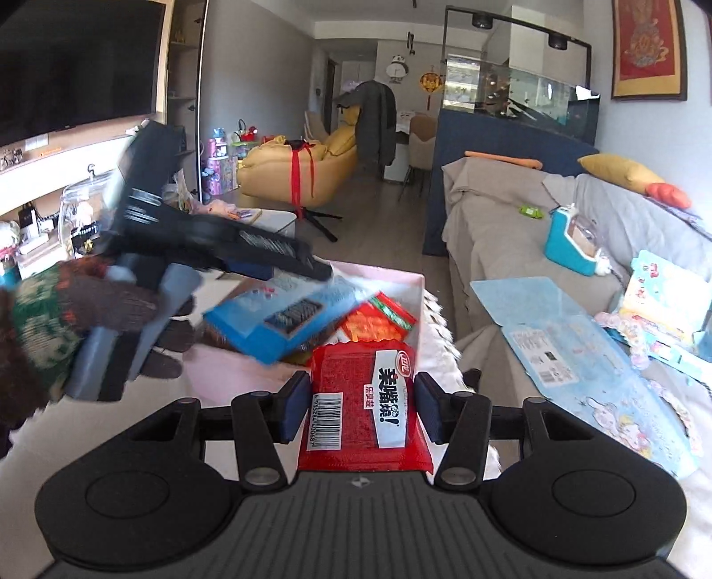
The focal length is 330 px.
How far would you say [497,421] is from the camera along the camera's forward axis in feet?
0.278

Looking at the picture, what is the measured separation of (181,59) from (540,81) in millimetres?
2636

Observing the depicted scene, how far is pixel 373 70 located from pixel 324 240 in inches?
177.06

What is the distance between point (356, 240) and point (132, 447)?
6.979 feet

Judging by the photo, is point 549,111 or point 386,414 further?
point 549,111

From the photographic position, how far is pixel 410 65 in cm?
424.6

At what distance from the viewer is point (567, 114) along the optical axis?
4.934ft

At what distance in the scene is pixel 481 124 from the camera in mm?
1538

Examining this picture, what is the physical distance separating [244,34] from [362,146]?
2494 mm

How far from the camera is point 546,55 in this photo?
84.70 inches

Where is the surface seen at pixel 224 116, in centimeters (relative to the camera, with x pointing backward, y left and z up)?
(-282.9, 139.8, 188.8)

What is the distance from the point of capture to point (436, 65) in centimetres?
411.1

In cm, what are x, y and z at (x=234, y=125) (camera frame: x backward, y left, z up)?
(-307.3, 137.1, 190.5)

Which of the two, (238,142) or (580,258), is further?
(238,142)

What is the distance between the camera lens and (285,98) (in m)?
3.936

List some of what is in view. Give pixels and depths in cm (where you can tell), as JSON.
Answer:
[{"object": "red snack packet", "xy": [362, 400]}, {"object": "pink box", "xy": [414, 284], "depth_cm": 39.4}]

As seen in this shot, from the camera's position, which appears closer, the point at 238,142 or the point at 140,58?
the point at 140,58

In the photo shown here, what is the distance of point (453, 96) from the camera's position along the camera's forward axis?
162.5 centimetres
